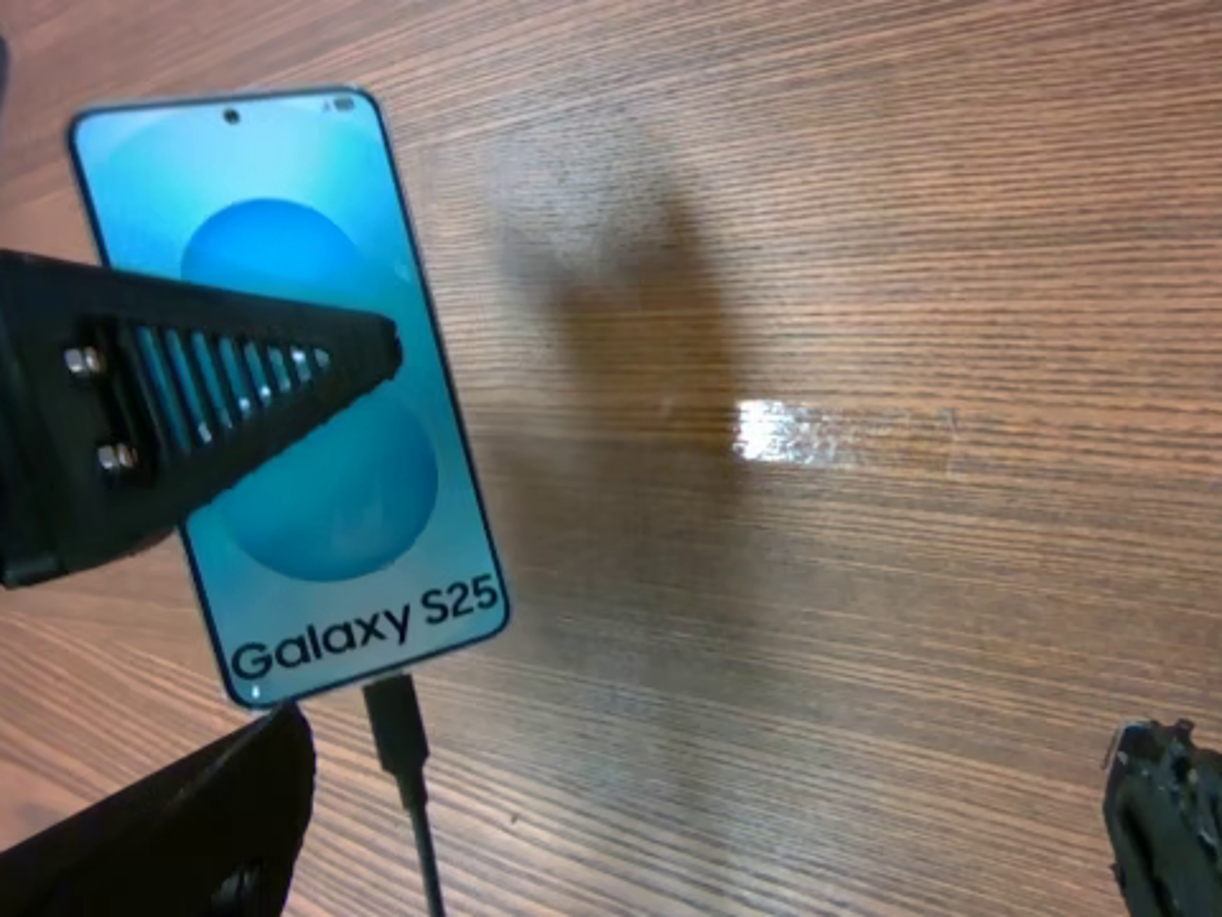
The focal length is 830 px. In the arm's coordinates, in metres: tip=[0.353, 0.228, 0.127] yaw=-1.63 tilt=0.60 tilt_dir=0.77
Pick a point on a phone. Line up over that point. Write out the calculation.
Phone: at (243, 192)
Spot straight below the gripper: (948, 573)
Offset right in the picture ~ -0.143 m
Offset up in the picture ~ 0.092 m
Picture right, in the arm's axes = (cos(yaw), sin(yaw)) = (cos(-1.63), sin(-1.63)) = (-0.059, -0.998)
Picture up, in the arm's axes = (-sin(yaw), cos(yaw)) = (0.998, -0.059)
Move = offset right * picture right + offset up * picture up = -0.143 * (-0.059, -0.998) + 0.092 * (0.998, -0.059) = (0.100, 0.137) m
New position = tip + move = (0.353, 0.228) + (0.100, 0.137) = (0.453, 0.365) m
Length of the move = sqrt(0.100**2 + 0.137**2) = 0.170 m
Lined up before moving (within 0.02 m)? 0.170 >= 0.02, so no
